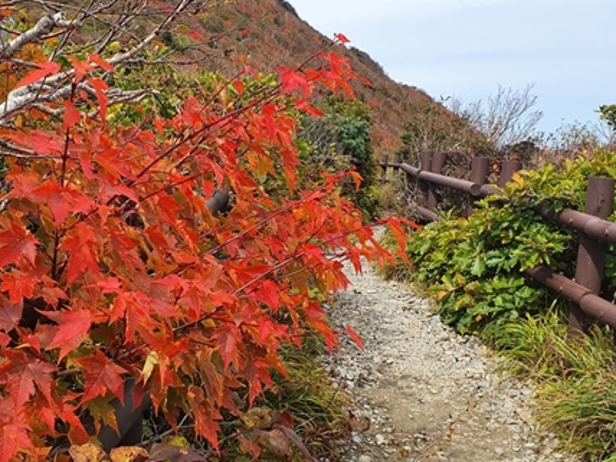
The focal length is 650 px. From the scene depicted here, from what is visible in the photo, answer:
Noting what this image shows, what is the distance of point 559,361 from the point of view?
4.03m

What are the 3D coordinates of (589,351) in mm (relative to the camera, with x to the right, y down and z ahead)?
(1674, 720, 3947)

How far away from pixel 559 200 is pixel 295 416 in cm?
250

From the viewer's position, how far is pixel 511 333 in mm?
4534

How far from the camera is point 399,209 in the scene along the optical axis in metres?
10.3

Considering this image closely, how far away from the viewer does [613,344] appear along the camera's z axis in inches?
152

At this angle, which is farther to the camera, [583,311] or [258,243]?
[583,311]

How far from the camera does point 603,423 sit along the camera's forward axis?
10.7 feet

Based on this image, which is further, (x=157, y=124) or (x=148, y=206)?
(x=157, y=124)

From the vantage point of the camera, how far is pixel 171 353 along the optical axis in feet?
4.87

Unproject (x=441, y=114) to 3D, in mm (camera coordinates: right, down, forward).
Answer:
(2783, -2442, 13789)

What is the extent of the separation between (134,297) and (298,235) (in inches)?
52.8

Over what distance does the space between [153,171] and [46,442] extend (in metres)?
0.76

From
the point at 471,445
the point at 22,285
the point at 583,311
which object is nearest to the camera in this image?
the point at 22,285

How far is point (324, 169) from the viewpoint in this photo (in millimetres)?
8338

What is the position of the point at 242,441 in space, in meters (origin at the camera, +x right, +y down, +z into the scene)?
(-0.22, 0.71, 2.21)

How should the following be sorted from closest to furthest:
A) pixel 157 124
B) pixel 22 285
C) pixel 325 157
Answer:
pixel 22 285, pixel 157 124, pixel 325 157

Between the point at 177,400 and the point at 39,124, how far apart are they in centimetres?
141

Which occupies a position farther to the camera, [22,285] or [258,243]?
[258,243]

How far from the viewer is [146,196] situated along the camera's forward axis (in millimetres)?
1686

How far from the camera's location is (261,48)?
26.3 meters

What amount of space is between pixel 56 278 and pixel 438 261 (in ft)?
14.9

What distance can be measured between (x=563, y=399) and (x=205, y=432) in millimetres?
2406
